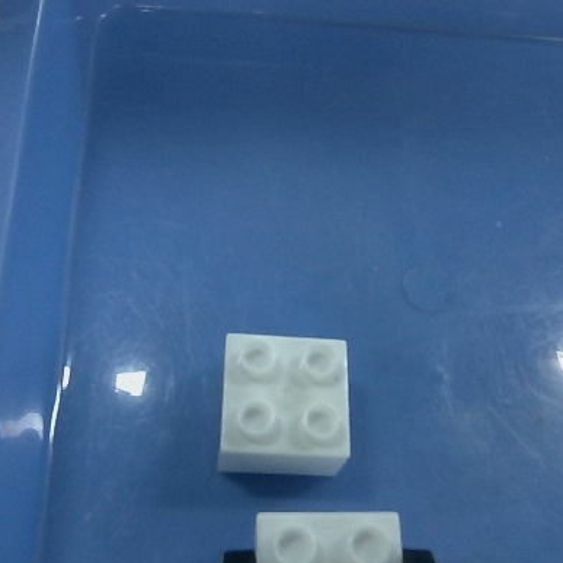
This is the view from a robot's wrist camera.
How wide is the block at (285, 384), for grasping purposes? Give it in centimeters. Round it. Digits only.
3
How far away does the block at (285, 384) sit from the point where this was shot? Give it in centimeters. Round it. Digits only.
17
